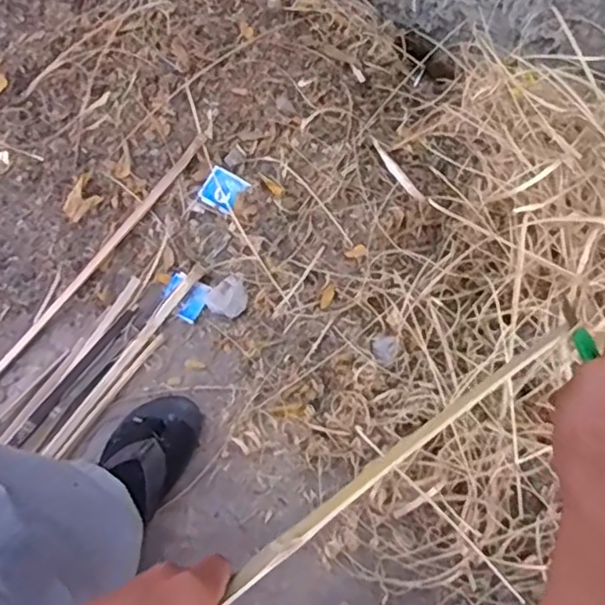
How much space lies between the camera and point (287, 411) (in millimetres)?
854

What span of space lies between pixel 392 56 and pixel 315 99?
6.04 inches

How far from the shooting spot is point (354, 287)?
2.911 ft

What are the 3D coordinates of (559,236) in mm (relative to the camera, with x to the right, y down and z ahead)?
(326, -84, 775)

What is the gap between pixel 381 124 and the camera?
3.139 ft

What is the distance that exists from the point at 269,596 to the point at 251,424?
0.20 metres

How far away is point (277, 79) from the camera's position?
0.99 m

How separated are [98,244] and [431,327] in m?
0.51

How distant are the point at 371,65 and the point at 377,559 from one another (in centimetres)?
72.9

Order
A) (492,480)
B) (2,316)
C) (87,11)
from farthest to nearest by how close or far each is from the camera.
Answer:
1. (87,11)
2. (2,316)
3. (492,480)

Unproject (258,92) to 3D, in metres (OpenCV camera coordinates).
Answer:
(-0.070, -0.335, 0.985)

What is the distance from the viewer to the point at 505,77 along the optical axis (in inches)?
31.79

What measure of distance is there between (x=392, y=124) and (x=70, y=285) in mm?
539

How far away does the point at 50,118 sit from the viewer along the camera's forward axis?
3.272 ft

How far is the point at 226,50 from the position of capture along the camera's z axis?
1.00 m

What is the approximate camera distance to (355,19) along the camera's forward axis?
3.285ft

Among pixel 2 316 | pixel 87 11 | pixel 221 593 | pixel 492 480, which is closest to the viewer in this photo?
pixel 221 593

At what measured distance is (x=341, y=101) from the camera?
96.9cm

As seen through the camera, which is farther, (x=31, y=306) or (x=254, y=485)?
(x=31, y=306)

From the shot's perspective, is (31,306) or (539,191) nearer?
(539,191)

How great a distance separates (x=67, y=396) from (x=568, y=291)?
66.2 centimetres

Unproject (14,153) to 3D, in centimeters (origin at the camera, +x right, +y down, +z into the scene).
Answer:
(-44.8, -23.2, 99.1)

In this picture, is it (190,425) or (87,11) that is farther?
(87,11)
